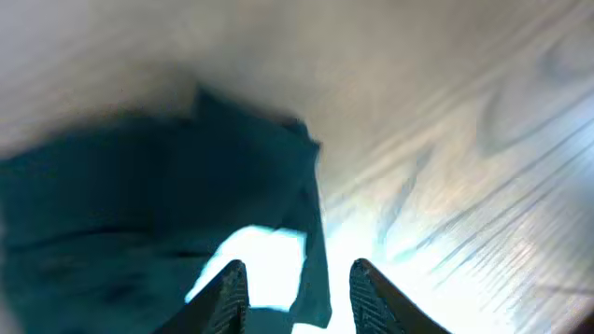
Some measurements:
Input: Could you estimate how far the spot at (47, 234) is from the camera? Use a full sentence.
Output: The spot at (47, 234) is at a depth of 22.4 cm.
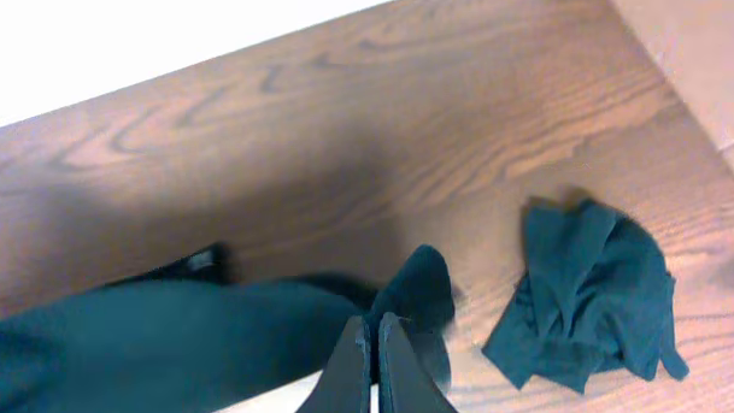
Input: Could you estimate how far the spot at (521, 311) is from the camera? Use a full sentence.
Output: The spot at (521, 311) is at a depth of 46.2 cm.
